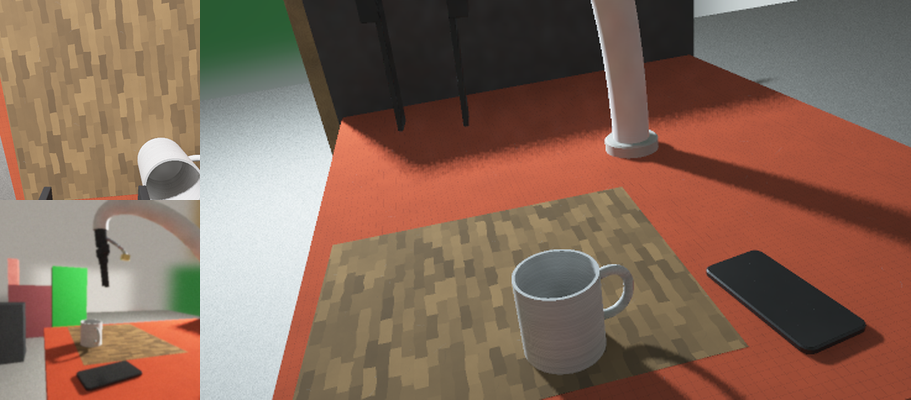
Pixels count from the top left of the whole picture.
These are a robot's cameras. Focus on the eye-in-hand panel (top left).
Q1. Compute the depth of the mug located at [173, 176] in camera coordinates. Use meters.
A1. Approximately 0.333 meters.

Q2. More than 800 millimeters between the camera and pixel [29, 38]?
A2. No.

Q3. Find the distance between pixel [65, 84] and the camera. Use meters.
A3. Approximately 0.335 meters.

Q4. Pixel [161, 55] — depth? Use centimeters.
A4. Approximately 31.4 centimeters.

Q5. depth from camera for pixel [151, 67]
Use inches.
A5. Approximately 12.5 inches.

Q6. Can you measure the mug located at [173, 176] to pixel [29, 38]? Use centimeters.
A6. Approximately 34.2 centimeters.

